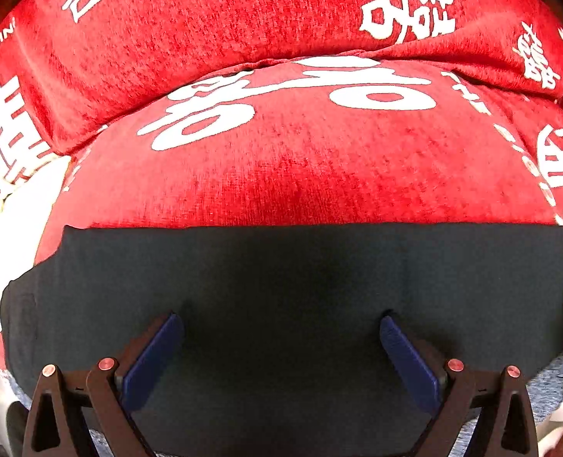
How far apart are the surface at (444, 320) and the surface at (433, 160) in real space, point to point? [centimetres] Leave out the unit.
12.7
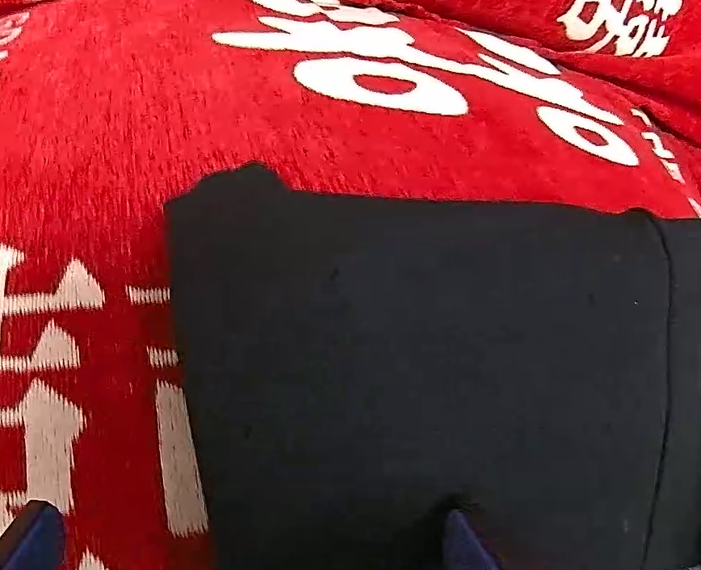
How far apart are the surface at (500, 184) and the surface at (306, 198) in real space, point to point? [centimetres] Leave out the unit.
16.9
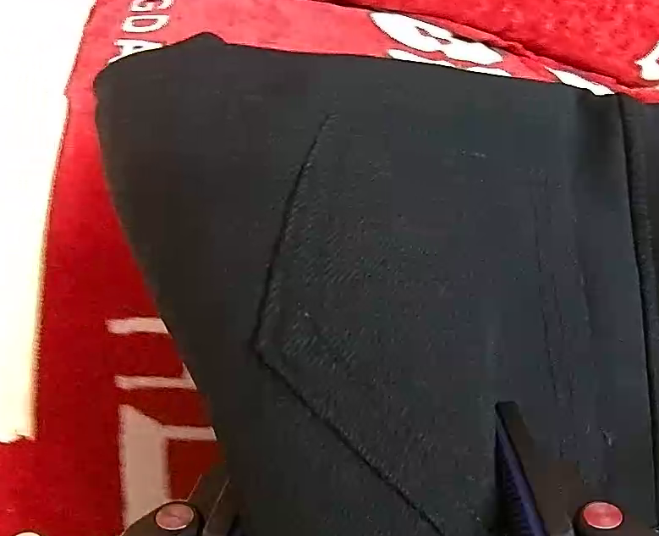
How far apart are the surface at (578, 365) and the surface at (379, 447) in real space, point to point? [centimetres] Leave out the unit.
7.4
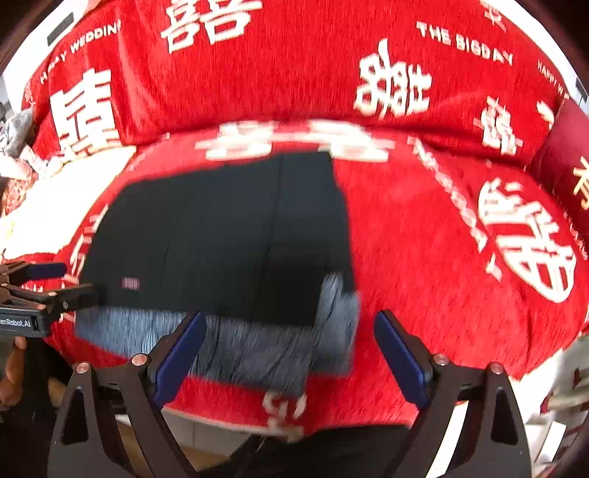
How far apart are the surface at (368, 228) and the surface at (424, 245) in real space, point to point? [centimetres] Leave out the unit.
6.9
